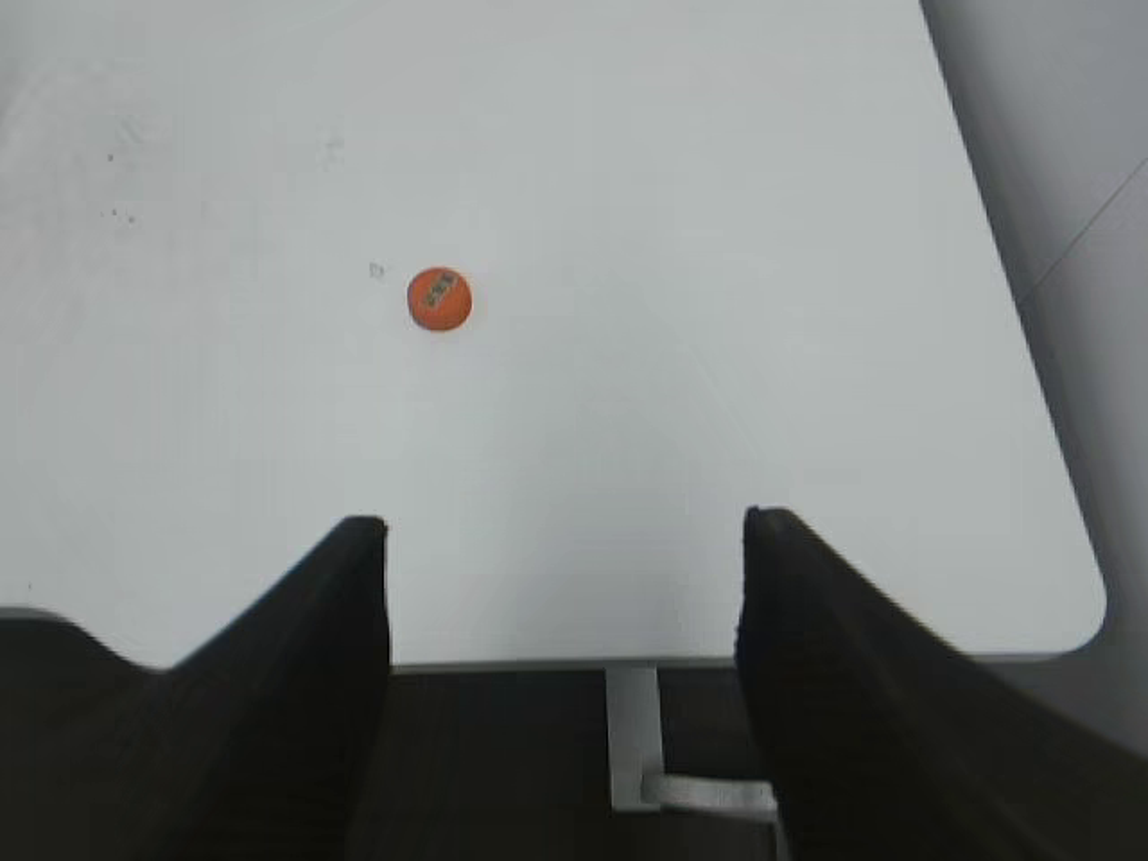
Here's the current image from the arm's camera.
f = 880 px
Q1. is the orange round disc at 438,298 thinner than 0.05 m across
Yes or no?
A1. yes

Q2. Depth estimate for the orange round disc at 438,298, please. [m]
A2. about 0.401 m

